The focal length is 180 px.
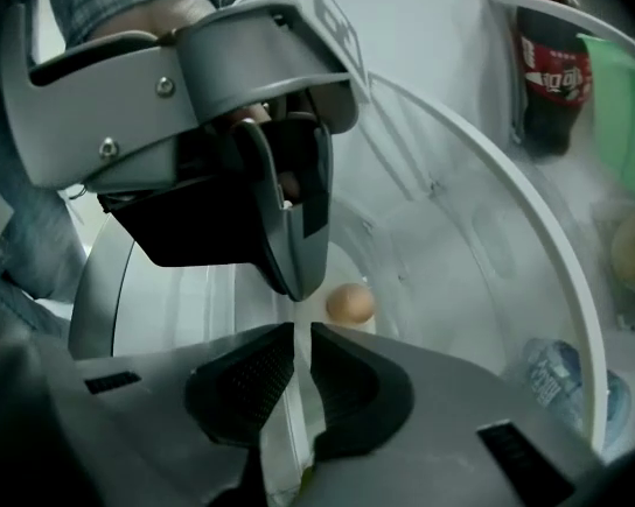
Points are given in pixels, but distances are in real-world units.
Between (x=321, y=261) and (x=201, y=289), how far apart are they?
203 mm

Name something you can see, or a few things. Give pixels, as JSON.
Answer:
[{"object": "cola bottle", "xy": [548, 65]}, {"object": "egg", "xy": [350, 304]}]

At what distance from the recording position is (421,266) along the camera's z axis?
318 millimetres

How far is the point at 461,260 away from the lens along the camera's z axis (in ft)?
0.882

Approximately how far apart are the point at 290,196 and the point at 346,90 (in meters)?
0.064

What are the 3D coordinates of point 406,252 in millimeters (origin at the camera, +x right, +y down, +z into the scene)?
(182, -1, 344)

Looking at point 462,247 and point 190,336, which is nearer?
point 190,336

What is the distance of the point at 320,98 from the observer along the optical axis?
0.073 m

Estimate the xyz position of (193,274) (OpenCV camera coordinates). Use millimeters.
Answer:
(-179, 33, 221)

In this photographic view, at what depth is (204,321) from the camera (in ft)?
0.684

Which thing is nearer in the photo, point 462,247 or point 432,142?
point 432,142

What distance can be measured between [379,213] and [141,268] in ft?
1.408

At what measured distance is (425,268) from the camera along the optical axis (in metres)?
0.312

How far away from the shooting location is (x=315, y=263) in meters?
0.117

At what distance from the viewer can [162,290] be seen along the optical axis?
0.181 meters

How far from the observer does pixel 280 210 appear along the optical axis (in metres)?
0.084

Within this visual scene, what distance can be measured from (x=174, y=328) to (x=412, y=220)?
444 millimetres

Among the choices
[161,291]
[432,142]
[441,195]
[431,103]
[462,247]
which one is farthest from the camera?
[441,195]
